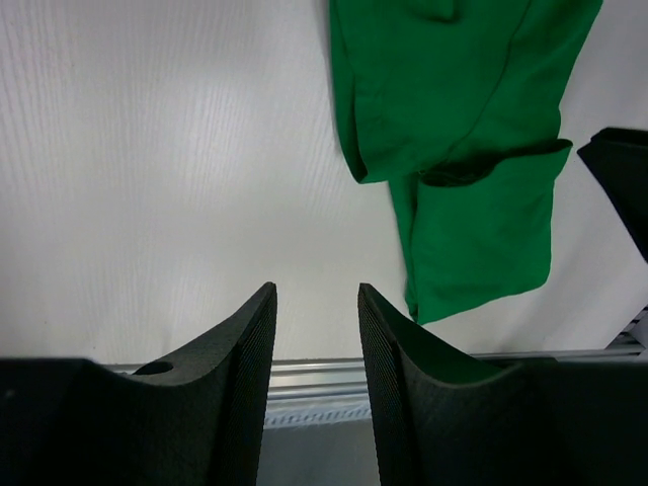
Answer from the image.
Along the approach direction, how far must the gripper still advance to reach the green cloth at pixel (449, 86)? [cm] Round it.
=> Estimated 18 cm.
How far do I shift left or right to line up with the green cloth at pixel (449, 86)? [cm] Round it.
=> 9 cm right.
